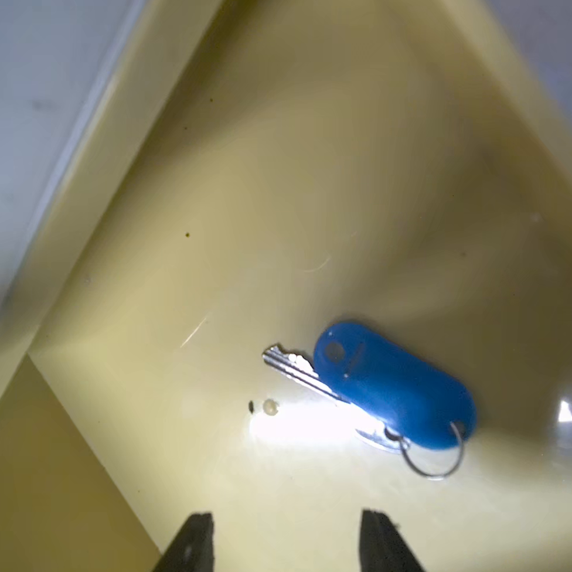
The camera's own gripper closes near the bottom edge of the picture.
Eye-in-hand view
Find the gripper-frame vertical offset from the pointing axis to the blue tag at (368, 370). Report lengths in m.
Up by 0.023 metres.
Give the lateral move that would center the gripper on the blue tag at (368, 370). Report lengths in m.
Right by 0.027 metres.
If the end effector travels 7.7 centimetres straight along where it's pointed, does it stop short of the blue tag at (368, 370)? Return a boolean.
False
